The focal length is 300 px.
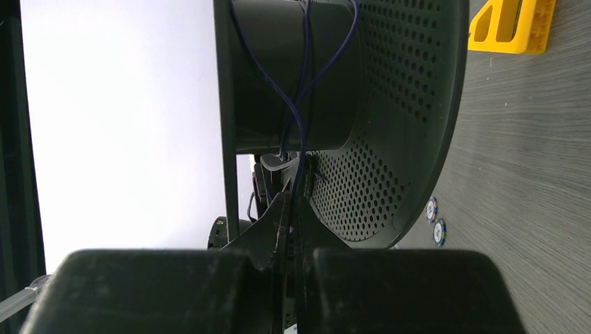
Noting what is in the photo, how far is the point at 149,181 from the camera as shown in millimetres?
753

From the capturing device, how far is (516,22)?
0.960ft

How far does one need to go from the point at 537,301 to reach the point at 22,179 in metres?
2.774

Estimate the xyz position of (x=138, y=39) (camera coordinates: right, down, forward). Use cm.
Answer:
(-36.3, -29.5, 68.3)

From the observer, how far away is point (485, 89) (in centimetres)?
33.9

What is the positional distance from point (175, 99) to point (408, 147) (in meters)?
0.692

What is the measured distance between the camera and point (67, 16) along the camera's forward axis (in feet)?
2.250

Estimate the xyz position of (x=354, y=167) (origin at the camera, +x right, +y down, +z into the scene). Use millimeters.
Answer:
(30, 0, 160)

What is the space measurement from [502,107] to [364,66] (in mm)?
237

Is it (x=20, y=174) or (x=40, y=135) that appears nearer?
(x=40, y=135)

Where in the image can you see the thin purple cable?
(296,118)

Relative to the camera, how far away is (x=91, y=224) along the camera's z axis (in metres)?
0.793

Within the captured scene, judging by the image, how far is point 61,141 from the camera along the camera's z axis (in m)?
0.748

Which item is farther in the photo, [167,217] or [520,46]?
[167,217]

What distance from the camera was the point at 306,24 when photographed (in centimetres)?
13.8

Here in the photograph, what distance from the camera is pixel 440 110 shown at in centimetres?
9.7

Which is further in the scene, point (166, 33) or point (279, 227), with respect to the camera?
point (166, 33)

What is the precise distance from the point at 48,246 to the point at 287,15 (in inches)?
39.47
